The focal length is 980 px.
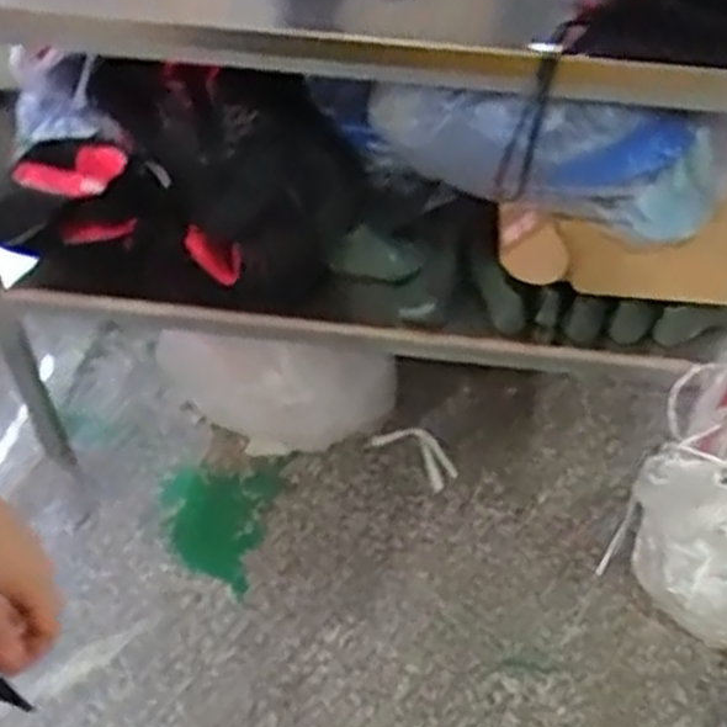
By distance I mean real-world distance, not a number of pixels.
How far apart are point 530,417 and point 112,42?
877mm

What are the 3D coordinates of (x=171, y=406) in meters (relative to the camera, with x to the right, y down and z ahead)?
(-0.308, 0.070, 1.600)

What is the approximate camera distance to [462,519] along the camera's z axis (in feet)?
4.793

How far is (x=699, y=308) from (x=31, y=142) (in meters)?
0.910

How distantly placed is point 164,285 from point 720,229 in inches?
28.05

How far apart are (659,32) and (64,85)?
83.6 centimetres

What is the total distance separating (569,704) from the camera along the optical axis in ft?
4.167

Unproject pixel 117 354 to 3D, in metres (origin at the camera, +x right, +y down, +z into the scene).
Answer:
(-0.426, -0.014, 1.737)

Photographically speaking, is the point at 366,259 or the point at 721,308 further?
the point at 366,259

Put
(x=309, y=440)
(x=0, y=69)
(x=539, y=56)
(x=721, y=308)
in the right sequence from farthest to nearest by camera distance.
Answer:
(x=0, y=69) > (x=309, y=440) > (x=721, y=308) > (x=539, y=56)

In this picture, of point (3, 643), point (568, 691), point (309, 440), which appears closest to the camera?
point (3, 643)

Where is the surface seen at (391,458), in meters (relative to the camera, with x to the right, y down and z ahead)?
(0.045, 0.153, 1.551)

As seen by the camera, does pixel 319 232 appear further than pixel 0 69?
No

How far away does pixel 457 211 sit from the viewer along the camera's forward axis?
4.078 ft

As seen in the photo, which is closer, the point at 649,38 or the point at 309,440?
the point at 649,38

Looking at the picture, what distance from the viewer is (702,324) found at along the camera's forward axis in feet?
3.827

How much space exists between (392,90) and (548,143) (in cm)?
17.6

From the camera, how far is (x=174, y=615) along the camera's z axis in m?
1.366

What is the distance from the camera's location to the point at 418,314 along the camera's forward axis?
48.46 inches

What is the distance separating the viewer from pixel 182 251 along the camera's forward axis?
1305 millimetres

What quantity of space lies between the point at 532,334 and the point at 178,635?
2.063 ft

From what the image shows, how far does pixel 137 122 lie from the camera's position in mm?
1320

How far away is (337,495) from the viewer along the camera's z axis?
4.907 feet
